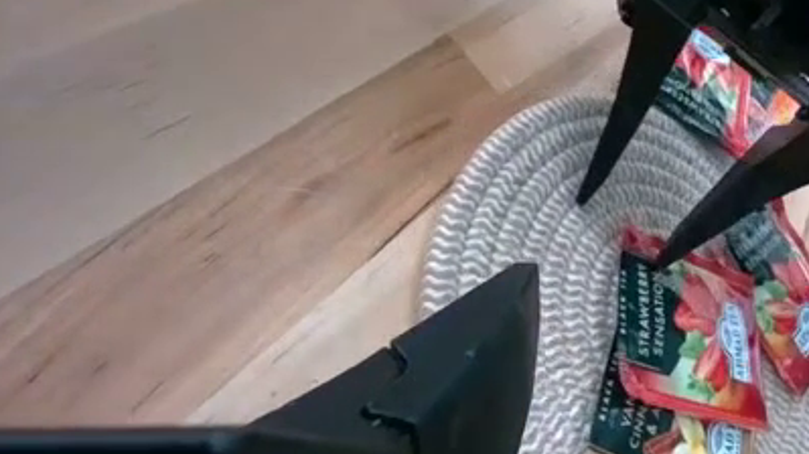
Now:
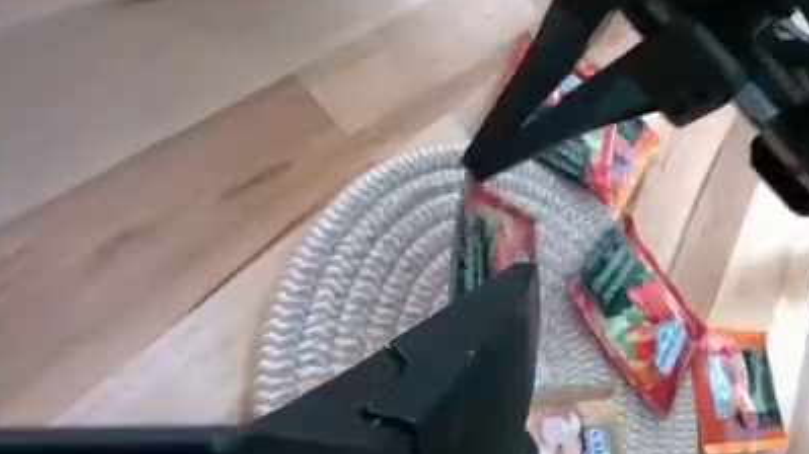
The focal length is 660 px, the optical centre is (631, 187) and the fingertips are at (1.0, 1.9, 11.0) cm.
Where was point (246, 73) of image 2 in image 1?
[407, 35]
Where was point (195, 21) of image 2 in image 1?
out of view
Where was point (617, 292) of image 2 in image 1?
[760, 263]
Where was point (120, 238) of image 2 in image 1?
[314, 185]
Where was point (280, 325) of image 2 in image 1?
[438, 269]
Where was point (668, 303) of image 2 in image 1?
out of view
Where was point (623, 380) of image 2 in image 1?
[761, 349]
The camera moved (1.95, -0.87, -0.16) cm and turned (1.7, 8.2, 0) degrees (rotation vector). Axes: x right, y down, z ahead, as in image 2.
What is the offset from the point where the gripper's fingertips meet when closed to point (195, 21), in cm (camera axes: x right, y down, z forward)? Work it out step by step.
Same point in image 1: out of view, so can't triangulate
Estimated depth ≈ 21.3 cm
Right of the camera = (x − centre x) × depth ÷ focal length = (195 − 631) × 21.3 ÷ 660 = -14.1 cm
Down from the camera = (y − centre y) × depth ÷ focal length = (21 − 187) × 21.3 ÷ 660 = -5.4 cm
From the fingertips = (right, down, depth) − fingertips = (-14.1, -5.4, 21.3) − (1.0, 1.9, 11.0) = (-15.1, -7.3, 10.3) cm
Between the fingers? no
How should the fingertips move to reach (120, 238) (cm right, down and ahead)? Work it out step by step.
Same point in image 1: (314, 185)
Lens distortion: small
Without the rotation = (314, 185) rotated by (-1.7, -8.2, 0) degrees = (188, 205)
Disparity in x = 188 − 120 = 68 px
Pixels from centre = 188 − 631 = -443 px
Depth = (focal length × move right − pixels from centre × move ahead) ÷ disparity = (660 × 1.95 − (-443) × (-0.16)) ÷ 68 = (1287 − 70.88) ÷ 68 = 1216.12 ÷ 68 = 17.9 cm
Right of the camera ≈ -14.1 cm
Down from the camera ≈ 1.4 cm
From the fingertips = (right, down, depth) − fingertips = (-14.1, 1.4, 17.9) − (1.0, 1.9, 11.0) = (-15.1, -0.5, 6.9) cm
Between the fingers? no
